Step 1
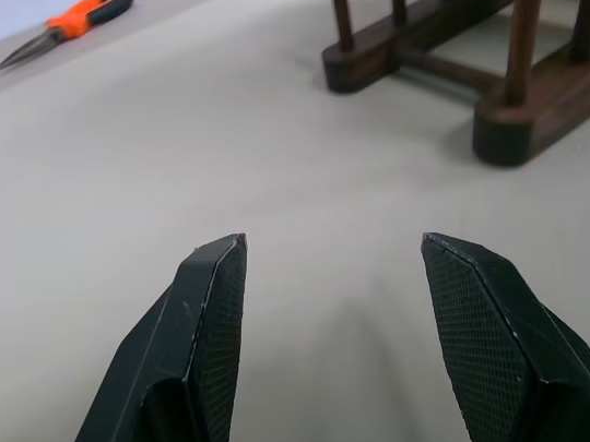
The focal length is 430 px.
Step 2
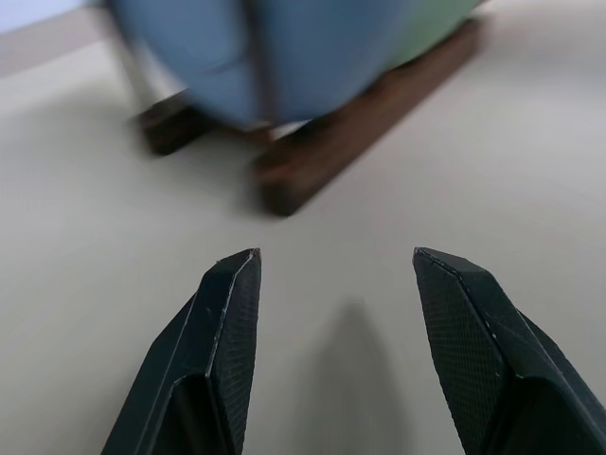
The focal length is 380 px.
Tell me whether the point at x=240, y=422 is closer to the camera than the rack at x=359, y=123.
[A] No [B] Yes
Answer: B
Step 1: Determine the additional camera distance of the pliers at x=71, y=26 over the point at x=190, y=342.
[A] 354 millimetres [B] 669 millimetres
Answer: A
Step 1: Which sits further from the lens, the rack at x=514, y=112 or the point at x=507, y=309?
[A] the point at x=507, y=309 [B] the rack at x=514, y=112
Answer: B
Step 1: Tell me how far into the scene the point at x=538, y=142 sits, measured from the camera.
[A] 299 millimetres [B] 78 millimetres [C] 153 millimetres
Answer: C
